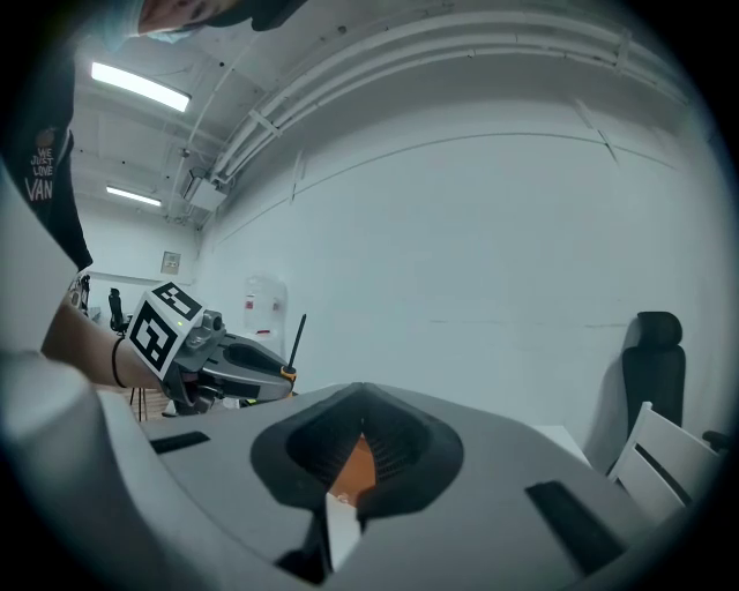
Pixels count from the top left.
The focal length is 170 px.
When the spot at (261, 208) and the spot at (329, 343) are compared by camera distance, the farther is the spot at (261, 208).
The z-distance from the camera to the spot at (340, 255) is 106.0 centimetres.
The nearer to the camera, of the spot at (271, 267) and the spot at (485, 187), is the spot at (485, 187).
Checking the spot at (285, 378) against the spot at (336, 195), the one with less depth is the spot at (285, 378).
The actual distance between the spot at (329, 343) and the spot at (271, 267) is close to 89.8 centimetres.
